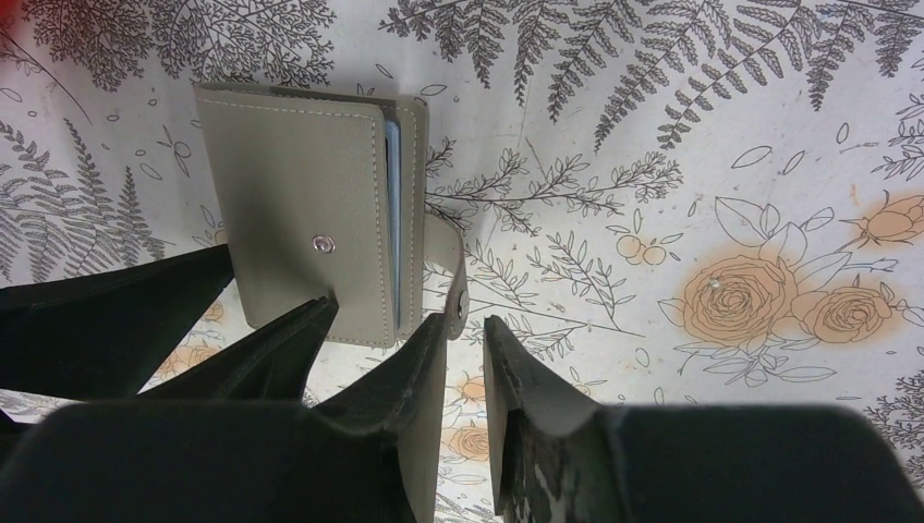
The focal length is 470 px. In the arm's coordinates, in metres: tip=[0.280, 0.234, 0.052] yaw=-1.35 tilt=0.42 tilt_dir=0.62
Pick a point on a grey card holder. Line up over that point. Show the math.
Grey card holder: pixel (293, 138)
Going straight down, the gripper lands at: (484, 257)
Offset right in the image ≈ -0.061 m
Offset up in the image ≈ 0.051 m
Image right, in the arm's axes = (cos(yaw), sin(yaw)) = (cos(-1.35), sin(-1.35)) = (0.219, -0.976)
Image up, in the arm's axes = (-sin(yaw), cos(yaw)) = (0.976, 0.219)
Move = offset right * image right + offset up * image up = -0.061 * (0.219, -0.976) + 0.051 * (0.976, 0.219) = (0.036, 0.071) m
Target = tip + move = (0.280, 0.234) + (0.036, 0.071) = (0.316, 0.305) m
Distance to move = sqrt(0.036^2 + 0.071^2) = 0.080 m
Lined up already (within 0.02 m)? 0.080 >= 0.02, so no
